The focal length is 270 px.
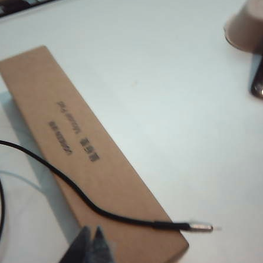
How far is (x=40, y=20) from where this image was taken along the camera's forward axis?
1.590ft

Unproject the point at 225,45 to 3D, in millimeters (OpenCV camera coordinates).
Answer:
(156, -143, 454)

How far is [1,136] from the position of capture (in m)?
0.337

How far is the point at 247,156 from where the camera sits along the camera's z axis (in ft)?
1.089

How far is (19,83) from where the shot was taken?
0.301 meters

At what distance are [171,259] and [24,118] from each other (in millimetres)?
192

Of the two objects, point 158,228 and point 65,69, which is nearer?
point 158,228

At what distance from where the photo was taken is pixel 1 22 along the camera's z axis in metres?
0.477

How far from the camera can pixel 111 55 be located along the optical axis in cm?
43.3

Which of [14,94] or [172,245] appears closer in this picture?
[172,245]

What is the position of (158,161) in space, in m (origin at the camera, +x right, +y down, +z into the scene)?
(0.032, 0.036, 0.324)

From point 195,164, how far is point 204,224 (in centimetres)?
6.9

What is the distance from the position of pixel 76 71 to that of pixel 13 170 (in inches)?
7.02

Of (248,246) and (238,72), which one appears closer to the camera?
(248,246)

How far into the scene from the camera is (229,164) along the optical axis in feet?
1.065

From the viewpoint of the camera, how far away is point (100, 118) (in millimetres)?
359

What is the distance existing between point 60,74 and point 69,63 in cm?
11.7
